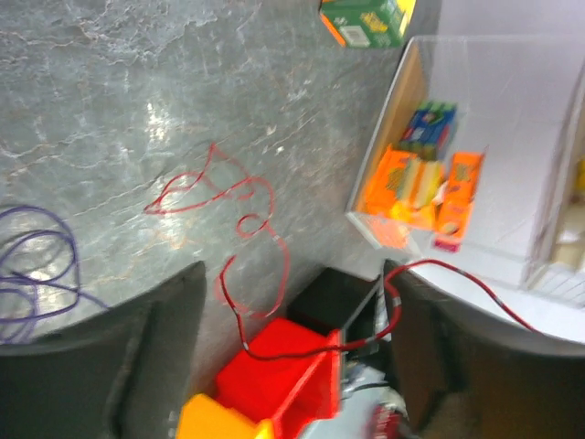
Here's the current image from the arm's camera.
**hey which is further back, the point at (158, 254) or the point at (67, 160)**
The point at (158, 254) is further away.

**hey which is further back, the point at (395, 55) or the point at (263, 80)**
The point at (395, 55) is further away.

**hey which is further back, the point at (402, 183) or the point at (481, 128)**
The point at (481, 128) is further away.

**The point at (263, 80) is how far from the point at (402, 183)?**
About 286 mm, straight-line.

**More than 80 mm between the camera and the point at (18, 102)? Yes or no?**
Yes.

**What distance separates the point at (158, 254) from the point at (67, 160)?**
About 90 mm, straight-line.

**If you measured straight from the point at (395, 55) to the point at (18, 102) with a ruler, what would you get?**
I get 494 mm.

